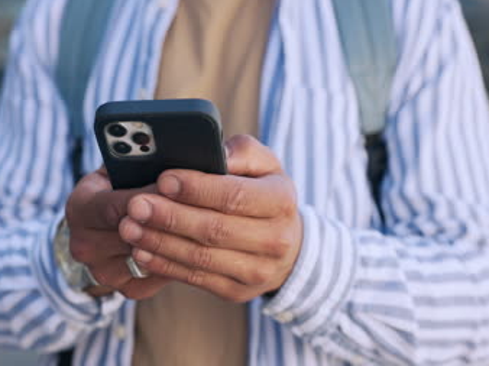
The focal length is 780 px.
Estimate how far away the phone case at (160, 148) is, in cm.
85.8
